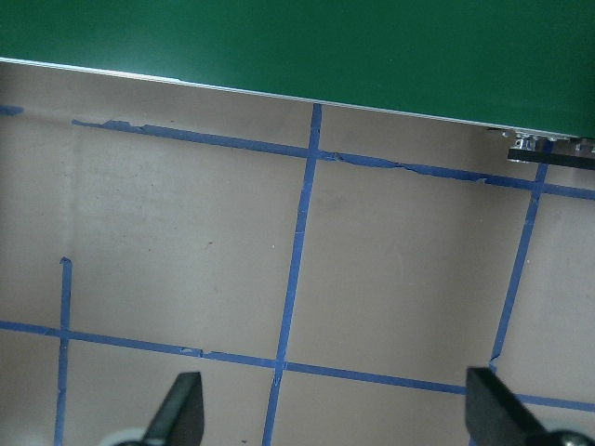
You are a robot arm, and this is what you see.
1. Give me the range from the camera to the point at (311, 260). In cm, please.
Approximately 47.0 centimeters.
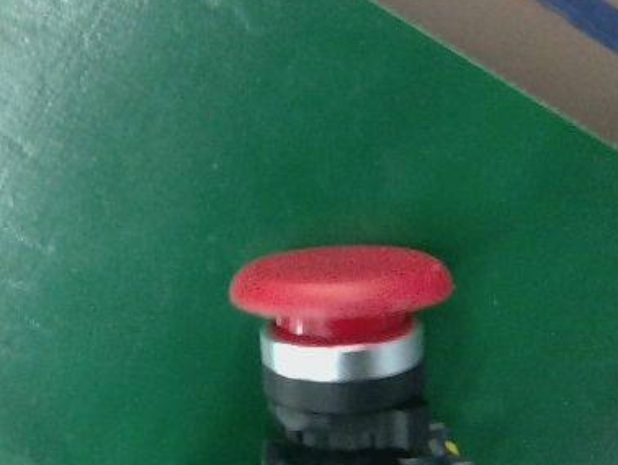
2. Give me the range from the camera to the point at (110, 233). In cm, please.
Approximately 15.0 centimeters.
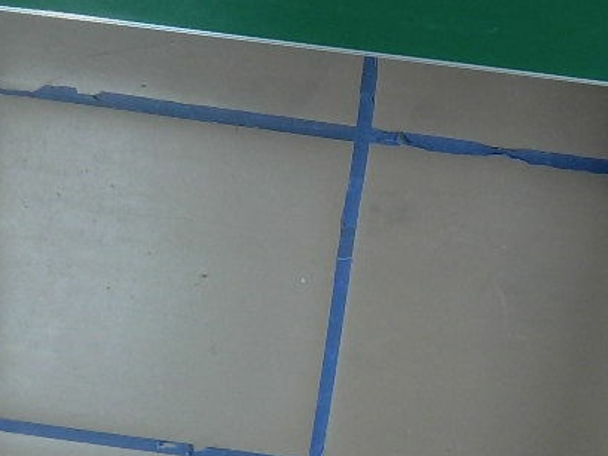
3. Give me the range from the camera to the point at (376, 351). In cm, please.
Approximately 48.1 centimeters.
